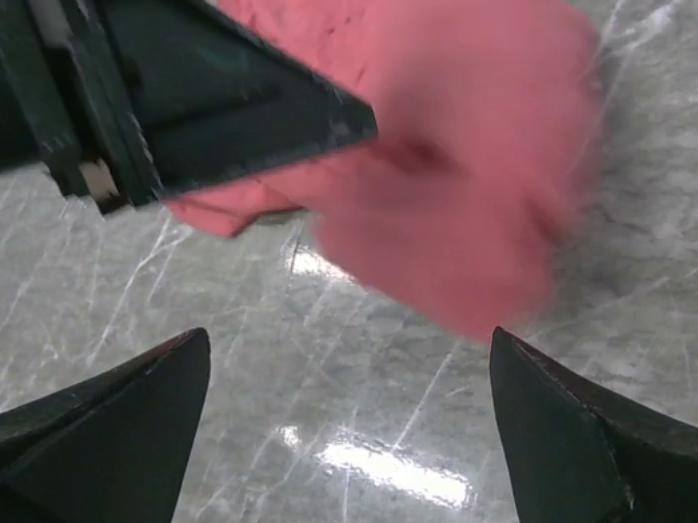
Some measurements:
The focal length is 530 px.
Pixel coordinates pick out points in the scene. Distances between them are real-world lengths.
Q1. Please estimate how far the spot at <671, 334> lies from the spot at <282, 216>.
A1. The distance is about 28.4 centimetres.

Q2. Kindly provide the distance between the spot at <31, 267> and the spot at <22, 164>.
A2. roughly 44.7 centimetres

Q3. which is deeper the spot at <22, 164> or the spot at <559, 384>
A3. I think the spot at <22, 164>.

